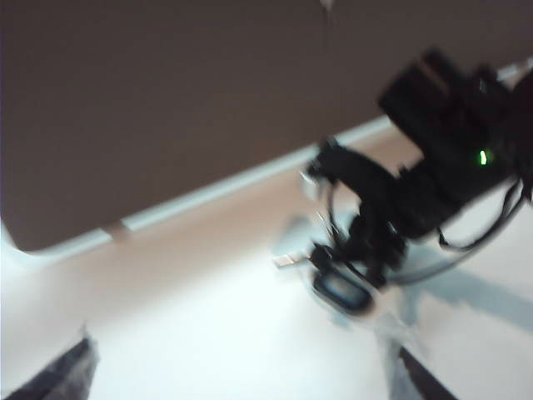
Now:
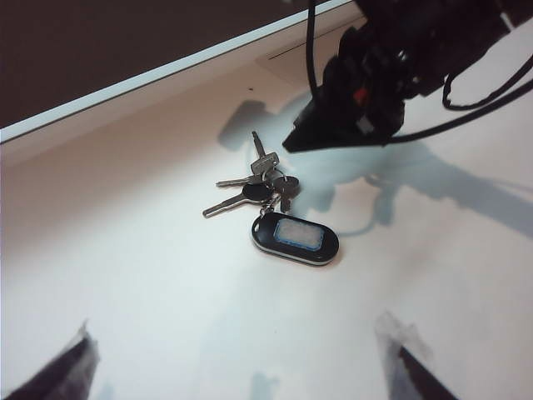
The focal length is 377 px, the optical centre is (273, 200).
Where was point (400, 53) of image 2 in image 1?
moved
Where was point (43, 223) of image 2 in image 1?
[158, 288]
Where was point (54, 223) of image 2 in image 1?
[166, 289]
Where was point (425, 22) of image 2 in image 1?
moved
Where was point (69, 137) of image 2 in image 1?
[177, 226]
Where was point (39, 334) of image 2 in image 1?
[154, 368]
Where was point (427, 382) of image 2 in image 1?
on the gripper
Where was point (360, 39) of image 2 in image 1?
moved
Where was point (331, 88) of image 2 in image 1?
moved
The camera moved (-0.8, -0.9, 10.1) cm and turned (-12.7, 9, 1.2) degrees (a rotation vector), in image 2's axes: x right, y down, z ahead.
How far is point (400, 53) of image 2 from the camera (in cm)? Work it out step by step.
In image 1: it moved, so can't triangulate
Depth by eye ≈ 21.4 cm
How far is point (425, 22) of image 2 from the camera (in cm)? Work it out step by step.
In image 1: it moved, so can't triangulate
Depth by eye ≈ 20.3 cm
